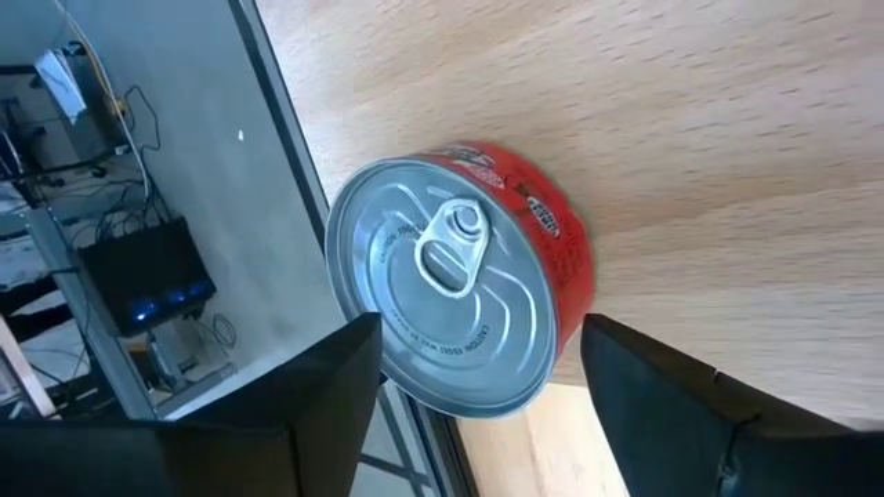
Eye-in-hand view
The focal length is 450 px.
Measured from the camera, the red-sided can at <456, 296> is 0.130 metres away.
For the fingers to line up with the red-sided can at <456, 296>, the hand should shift 0.007 metres left.
